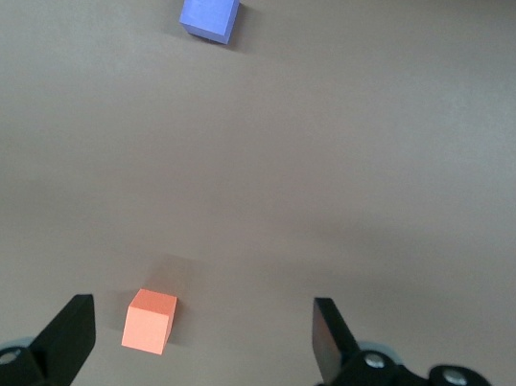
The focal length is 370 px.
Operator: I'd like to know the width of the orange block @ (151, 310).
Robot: It's about 6.5 cm across.
